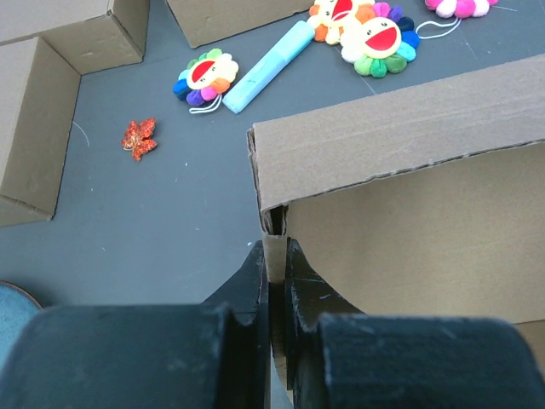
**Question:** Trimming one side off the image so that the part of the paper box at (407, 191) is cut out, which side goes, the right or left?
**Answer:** right

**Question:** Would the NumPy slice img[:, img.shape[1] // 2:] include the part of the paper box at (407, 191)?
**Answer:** yes

